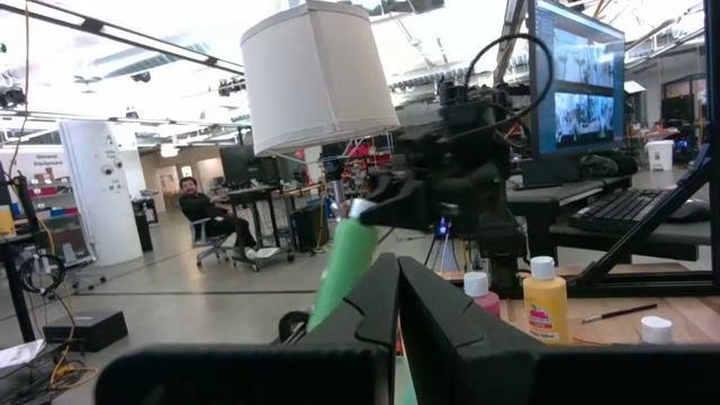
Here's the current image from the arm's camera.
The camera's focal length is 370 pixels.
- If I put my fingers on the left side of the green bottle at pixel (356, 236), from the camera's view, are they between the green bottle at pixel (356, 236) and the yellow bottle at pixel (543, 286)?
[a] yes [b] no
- b
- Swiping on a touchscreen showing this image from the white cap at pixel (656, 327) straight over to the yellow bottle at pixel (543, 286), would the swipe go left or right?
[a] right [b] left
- b
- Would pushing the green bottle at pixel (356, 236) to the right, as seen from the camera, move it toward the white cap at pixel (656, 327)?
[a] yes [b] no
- a
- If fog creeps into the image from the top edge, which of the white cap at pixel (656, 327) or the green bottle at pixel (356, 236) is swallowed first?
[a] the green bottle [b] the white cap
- a
